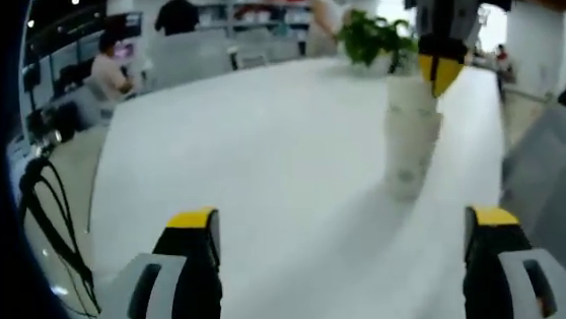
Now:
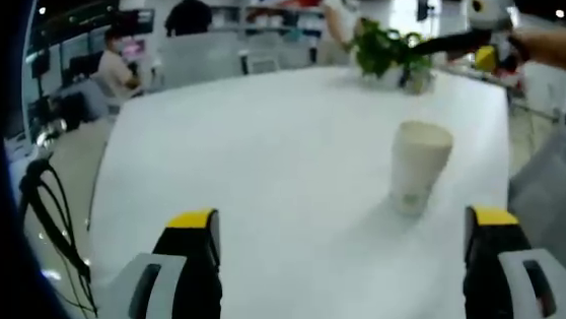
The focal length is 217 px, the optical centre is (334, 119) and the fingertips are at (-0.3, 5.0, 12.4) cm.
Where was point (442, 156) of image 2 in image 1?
[434, 130]
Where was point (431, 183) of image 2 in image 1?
[425, 160]
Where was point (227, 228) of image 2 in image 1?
[227, 227]
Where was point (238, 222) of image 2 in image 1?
[236, 219]
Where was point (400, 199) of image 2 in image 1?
[394, 178]
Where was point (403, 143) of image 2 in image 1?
[394, 122]
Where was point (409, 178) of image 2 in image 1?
[402, 155]
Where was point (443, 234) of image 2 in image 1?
[439, 219]
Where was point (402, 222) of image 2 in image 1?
[397, 208]
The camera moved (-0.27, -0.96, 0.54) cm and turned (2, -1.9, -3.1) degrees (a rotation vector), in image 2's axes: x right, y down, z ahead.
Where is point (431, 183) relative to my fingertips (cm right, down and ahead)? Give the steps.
In image 1: (425, 160)
Lens distortion: too large to triangulate
Estimated depth ≈ 23.4 cm
Right of the camera ≈ 11.7 cm
Down from the camera ≈ 7.7 cm
From the fingertips = (right, down, depth) - fingertips = (11.7, 7.7, 23.4) - (-0.3, 5.0, 12.4) = (12.0, 2.7, 11.0) cm
Between the fingers? no
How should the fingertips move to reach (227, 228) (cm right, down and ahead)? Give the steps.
In image 1: (227, 227)
Lens distortion: too large to triangulate
Estimated depth ≈ 21.5 cm
Right of the camera ≈ -12.9 cm
Down from the camera ≈ 13.2 cm
From the fingertips = (right, down, depth) - fingertips = (-12.9, 13.2, 21.5) - (-0.3, 5.0, 12.4) = (-12.6, 8.2, 9.1) cm
Between the fingers? no
